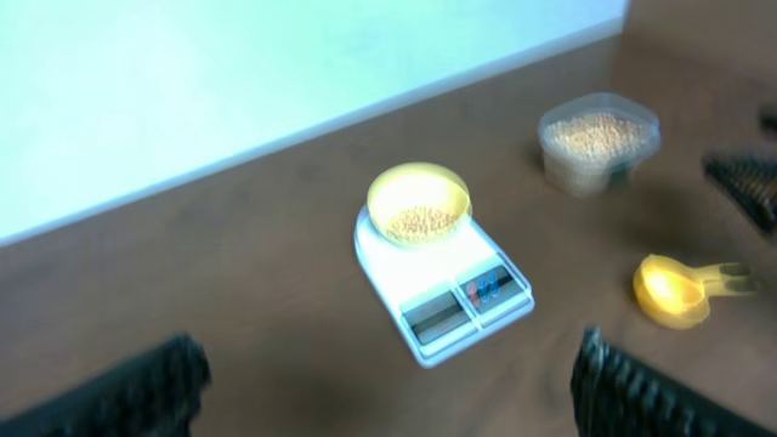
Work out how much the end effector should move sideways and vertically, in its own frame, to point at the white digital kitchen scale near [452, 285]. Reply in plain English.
Move the gripper 6.9cm right and 19.4cm down.

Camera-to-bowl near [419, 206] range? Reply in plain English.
Its depth is about 49.2cm.

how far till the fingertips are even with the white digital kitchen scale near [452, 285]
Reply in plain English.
Close to 30.1cm.

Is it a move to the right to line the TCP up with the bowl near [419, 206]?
Yes.

